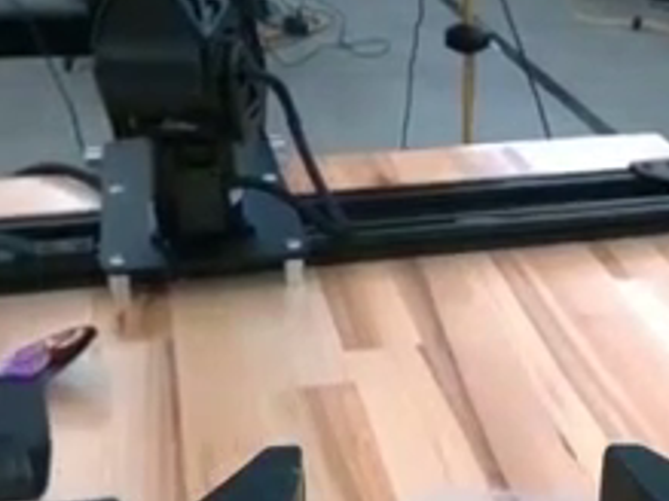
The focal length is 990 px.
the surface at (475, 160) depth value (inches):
31.8
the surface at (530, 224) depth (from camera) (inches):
27.5
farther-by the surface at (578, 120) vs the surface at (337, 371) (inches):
110.0
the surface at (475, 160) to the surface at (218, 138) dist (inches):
10.8
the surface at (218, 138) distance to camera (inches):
23.8
